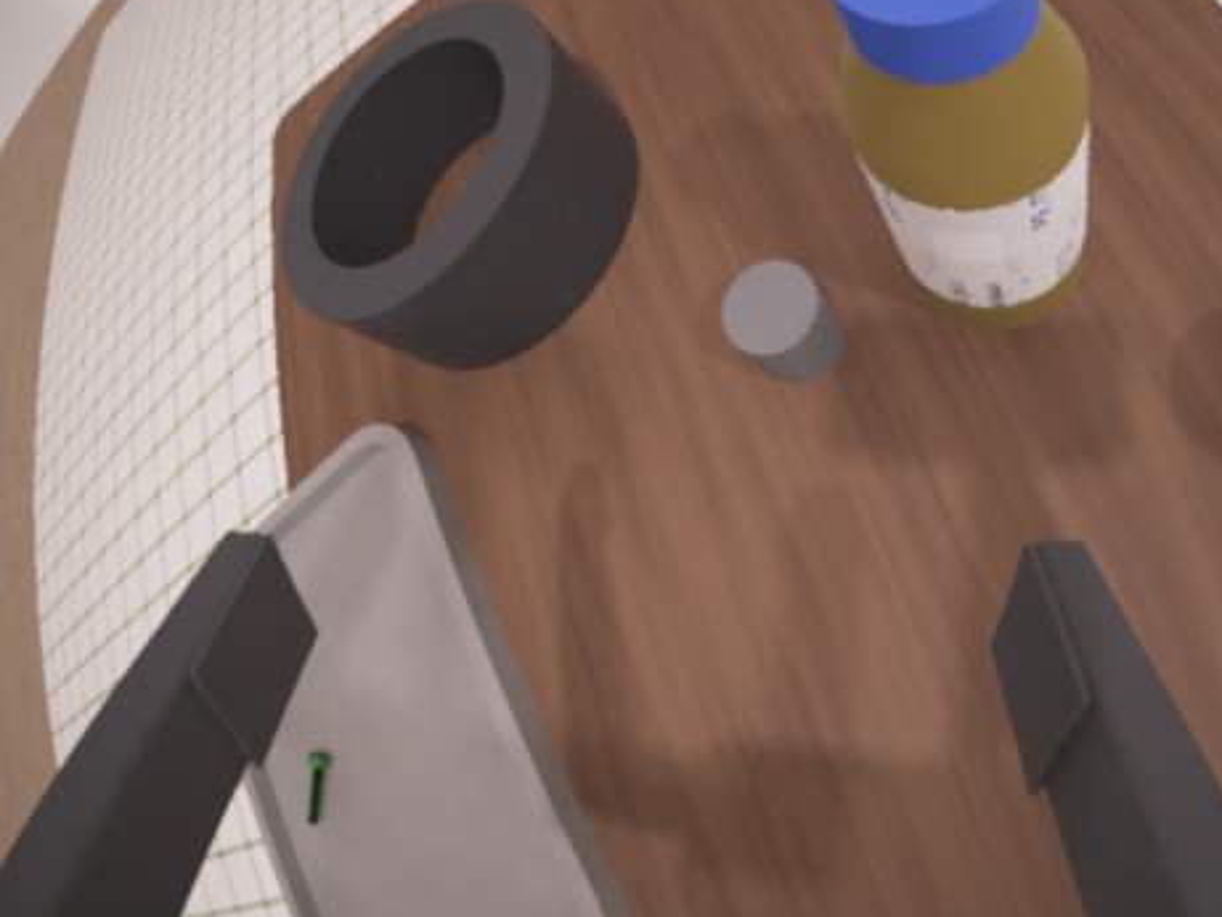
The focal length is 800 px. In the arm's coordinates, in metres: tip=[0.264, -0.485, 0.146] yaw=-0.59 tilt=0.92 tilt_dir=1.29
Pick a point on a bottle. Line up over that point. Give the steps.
Bottle: pixel (968, 133)
Spot straight below the gripper: (815, 612)
Offset right in the picture ≈ 0.048 m
Offset up in the picture ≈ 0.066 m
Picture right, in the arm's axes = (cos(yaw), sin(yaw)) = (cos(-0.59), sin(-0.59)) = (0.831, -0.556)
Picture up, in the arm's axes = (-sin(yaw), cos(yaw)) = (0.556, 0.831)
Move = offset right × picture right + offset up × picture up = 0.048 × (0.831, -0.556) + 0.066 × (0.556, 0.831) = (0.077, 0.028) m
Goal = tip + move = (0.264, -0.485) + (0.077, 0.028) = (0.341, -0.457) m
Length of the move = √(0.077² + 0.028²) = 0.082 m
Lined up before moving (within 0.02 m)? 0.082 ≥ 0.02, so no
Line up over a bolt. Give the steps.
Bolt: pixel (316, 783)
Spot straight below the gripper: (815, 612)
Offset right in the picture ≈ -0.162 m
Offset up in the picture ≈ -0.060 m
Picture right, in the arm's axes = (cos(yaw), sin(yaw)) = (cos(-0.59), sin(-0.59)) = (0.831, -0.556)
Picture up, in the arm's axes = (-sin(yaw), cos(yaw)) = (0.556, 0.831)
Move = offset right × picture right + offset up × picture up = -0.162 × (0.831, -0.556) + (-0.060) × (0.556, 0.831) = (-0.168, 0.040) m
Goal = tip + move = (0.264, -0.485) + (-0.168, 0.040) = (0.096, -0.445) m
Length of the move = √((-0.168)² + 0.040²) = 0.173 m
Lined up before moving (within 0.02 m)? 0.173 ≥ 0.02, so no
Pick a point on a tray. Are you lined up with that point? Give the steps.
Tray: pixel (412, 719)
Spot straight below the gripper: (815, 612)
Offset right in the picture ≈ -0.121 m
Offset up in the picture ≈ -0.034 m
Picture right, in the arm's axes = (cos(yaw), sin(yaw)) = (cos(-0.59), sin(-0.59)) = (0.831, -0.556)
Picture up, in the arm's axes = (-sin(yaw), cos(yaw)) = (0.556, 0.831)
Move = offset right × picture right + offset up × picture up = -0.121 × (0.831, -0.556) + (-0.034) × (0.556, 0.831) = (-0.119, 0.039) m
Goal = tip + move = (0.264, -0.485) + (-0.119, 0.039) = (0.145, -0.446) m
Length of the move = √((-0.119)² + 0.039²) = 0.125 m
Lined up (within 0.02 m)? 0.125 ≥ 0.02, so no
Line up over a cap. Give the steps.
Cap: pixel (783, 322)
Spot straight below the gripper: (815, 612)
Offset right in the picture ≈ 0.001 m
Offset up in the picture ≈ 0.062 m
Picture right, in the arm's axes = (cos(yaw), sin(yaw)) = (cos(-0.59), sin(-0.59)) = (0.831, -0.556)
Picture up, in the arm's axes = (-sin(yaw), cos(yaw)) = (0.556, 0.831)
Move = offset right × picture right + offset up × picture up = 0.001 × (0.831, -0.556) + 0.062 × (0.556, 0.831) = (0.035, 0.051) m
Goal = tip + move = (0.264, -0.485) + (0.035, 0.051) = (0.299, -0.434) m
Length of the move = √(0.035² + 0.051²) = 0.062 m
Lined up before moving (within 0.02 m)? 0.062 ≥ 0.02, so no
